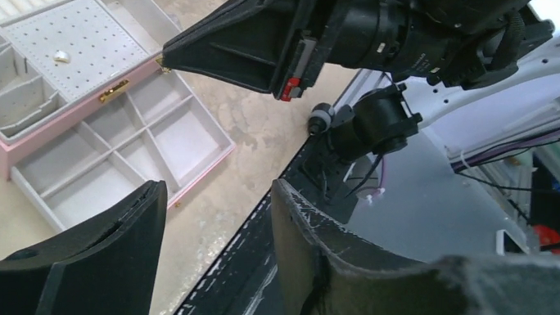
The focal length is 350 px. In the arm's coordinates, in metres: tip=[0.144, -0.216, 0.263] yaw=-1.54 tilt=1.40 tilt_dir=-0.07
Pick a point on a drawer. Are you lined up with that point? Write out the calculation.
Drawer: at (152, 137)
Going straight down, the gripper lands at: (92, 271)
Gap right in the picture ~ 0.030 m
Gap up in the picture ~ 0.140 m
Picture right, in the arm's axes = (cos(yaw), sin(yaw)) = (cos(-1.54), sin(-1.54)) = (0.031, -1.000)
Picture up, in the arm's axes = (-sin(yaw), cos(yaw)) = (1.000, 0.031)
Move = gap right * picture right + gap up * picture up = 0.030 * (0.031, -1.000) + 0.140 * (1.000, 0.031) = (0.141, -0.026) m
Goal = tip + move = (0.144, -0.216) + (0.141, -0.026) = (0.285, -0.242) m
Length of the move = sqrt(0.141**2 + (-0.026)**2) = 0.143 m
Lined up (within 0.02 m)? 0.143 >= 0.02, so no
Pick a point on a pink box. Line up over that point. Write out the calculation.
Pink box: at (27, 31)
Going straight down, the gripper lands at: (92, 271)
Gap right in the picture ~ -0.114 m
Gap up in the picture ~ 0.192 m
Picture right, in the arm's axes = (cos(yaw), sin(yaw)) = (cos(-1.54), sin(-1.54)) = (0.031, -1.000)
Picture up, in the arm's axes = (-sin(yaw), cos(yaw)) = (1.000, 0.031)
Move = gap right * picture right + gap up * picture up = -0.114 * (0.031, -1.000) + 0.192 * (1.000, 0.031) = (0.188, 0.120) m
Goal = tip + move = (0.144, -0.216) + (0.188, 0.120) = (0.332, -0.096) m
Length of the move = sqrt(0.188**2 + 0.120**2) = 0.223 m
Lined up before the move (within 0.02 m)? 0.223 >= 0.02, so no
